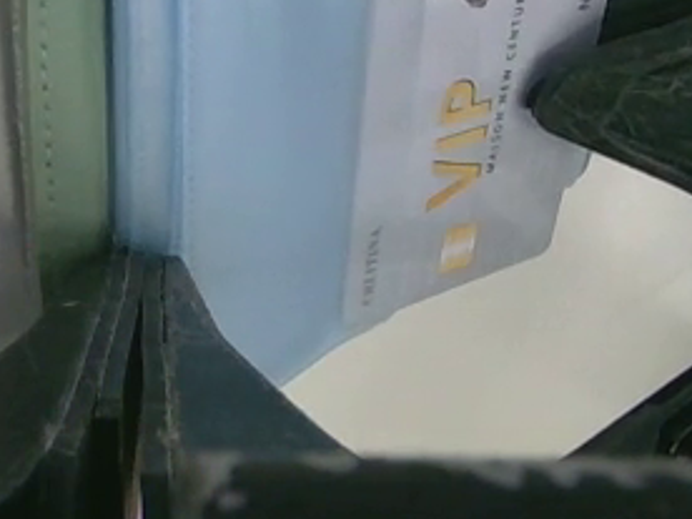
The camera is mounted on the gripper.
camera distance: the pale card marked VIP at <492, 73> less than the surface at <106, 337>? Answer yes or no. no
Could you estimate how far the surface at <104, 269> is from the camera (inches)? approx. 4.9 inches
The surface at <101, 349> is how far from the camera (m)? approx. 0.098 metres
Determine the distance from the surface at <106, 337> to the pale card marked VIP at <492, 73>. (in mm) approx. 103 millimetres
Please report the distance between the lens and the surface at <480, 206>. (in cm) approx. 20.0 centimetres
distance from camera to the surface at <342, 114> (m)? approx. 0.157 metres
